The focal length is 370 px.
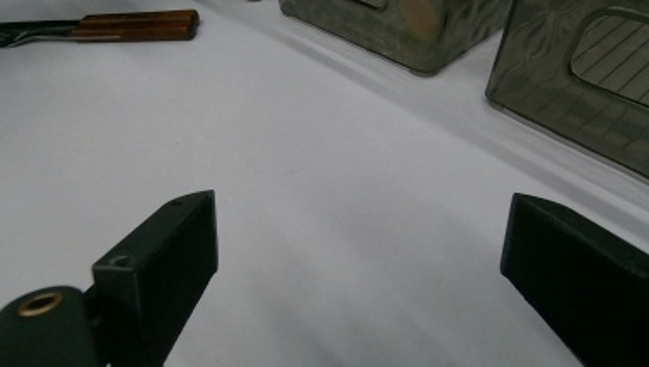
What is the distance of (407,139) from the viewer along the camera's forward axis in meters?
0.19

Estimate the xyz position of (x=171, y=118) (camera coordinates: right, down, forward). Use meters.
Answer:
(-0.090, -0.038, 0.217)

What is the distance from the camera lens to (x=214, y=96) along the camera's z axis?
8.98 inches

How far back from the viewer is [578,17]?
0.15 metres

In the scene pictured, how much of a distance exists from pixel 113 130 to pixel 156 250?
180mm

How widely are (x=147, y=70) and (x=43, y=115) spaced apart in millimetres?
69

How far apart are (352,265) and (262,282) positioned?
0.116ft

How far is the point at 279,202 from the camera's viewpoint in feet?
0.55

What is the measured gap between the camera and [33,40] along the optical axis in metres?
0.30

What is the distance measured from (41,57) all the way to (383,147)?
27.8cm

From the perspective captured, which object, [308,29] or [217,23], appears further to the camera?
[217,23]

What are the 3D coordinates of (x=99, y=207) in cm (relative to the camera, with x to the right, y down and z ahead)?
(-10.7, 1.1, 17.5)

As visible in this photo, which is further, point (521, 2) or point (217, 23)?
point (217, 23)

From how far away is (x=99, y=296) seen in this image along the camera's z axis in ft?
0.20

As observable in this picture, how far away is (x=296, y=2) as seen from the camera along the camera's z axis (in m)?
0.27

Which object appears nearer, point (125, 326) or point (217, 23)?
point (125, 326)

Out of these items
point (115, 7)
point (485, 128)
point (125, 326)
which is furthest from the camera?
point (115, 7)

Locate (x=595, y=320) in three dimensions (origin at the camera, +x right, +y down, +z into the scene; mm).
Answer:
(50, 25, 68)

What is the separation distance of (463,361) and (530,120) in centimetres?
12.8

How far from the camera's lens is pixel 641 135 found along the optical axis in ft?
0.50

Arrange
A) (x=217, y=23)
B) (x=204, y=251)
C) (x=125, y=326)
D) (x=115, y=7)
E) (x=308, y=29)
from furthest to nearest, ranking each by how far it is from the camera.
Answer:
(x=115, y=7)
(x=217, y=23)
(x=308, y=29)
(x=204, y=251)
(x=125, y=326)

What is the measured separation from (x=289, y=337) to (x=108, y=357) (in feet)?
0.24

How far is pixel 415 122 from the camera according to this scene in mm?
196
